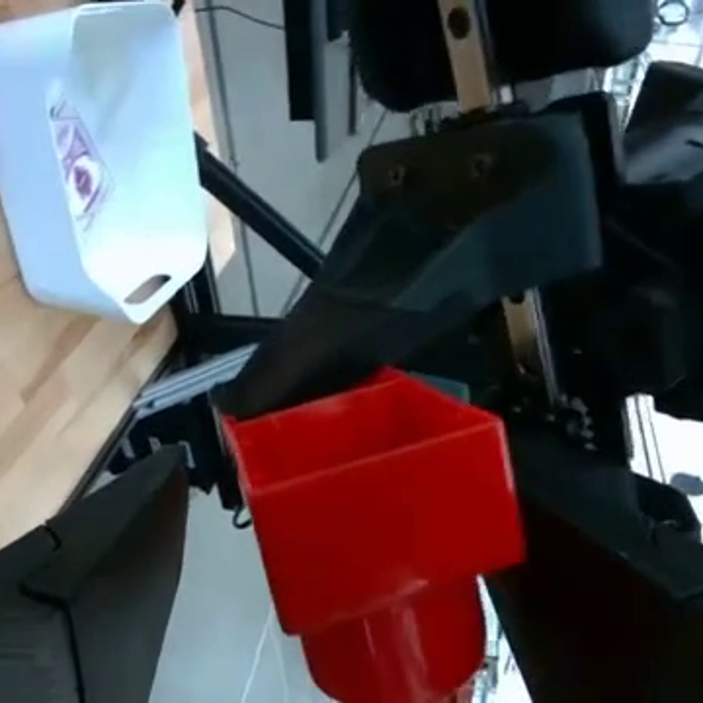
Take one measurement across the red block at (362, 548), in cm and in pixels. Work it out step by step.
Actual size ≈ 3.2 cm
Opposite edges: (269, 575), (517, 505)
Apparent size = √((517 − 269)² + (575 − 505)²) = 258 px
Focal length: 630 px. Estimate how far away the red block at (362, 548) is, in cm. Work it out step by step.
Depth = focal length × actual size ÷ apparent size = 630 × 3.2 ÷ 258 = 7.8 cm
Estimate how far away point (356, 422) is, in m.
0.102
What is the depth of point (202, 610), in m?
2.936
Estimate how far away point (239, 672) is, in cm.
344.7
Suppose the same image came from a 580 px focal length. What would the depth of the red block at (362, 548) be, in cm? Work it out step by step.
Depth = focal length × actual size ÷ apparent size = 580 × 3.2 ÷ 258 = 7.2 cm
